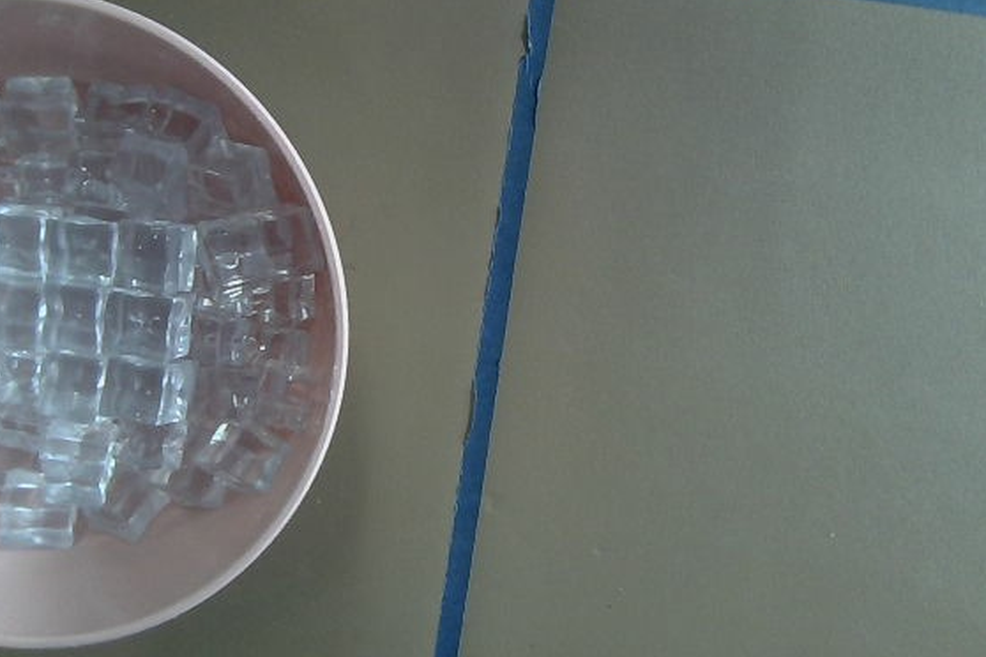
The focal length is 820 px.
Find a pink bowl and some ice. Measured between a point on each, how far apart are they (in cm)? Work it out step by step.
Pink bowl: at (103, 590), depth ≈ 28.0 cm
Ice: at (36, 516), depth ≈ 29.5 cm
Offset across the image ≈ 3.8 cm
Depth offset = 29.5 - 28.0 = 1.5 cm
Total distance = √(offset across the image² + depth offset²) = √(3.8² + 1.5²) = 4.1 cm
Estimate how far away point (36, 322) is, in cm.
28.7
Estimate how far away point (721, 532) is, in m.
0.342
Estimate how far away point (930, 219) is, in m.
0.331
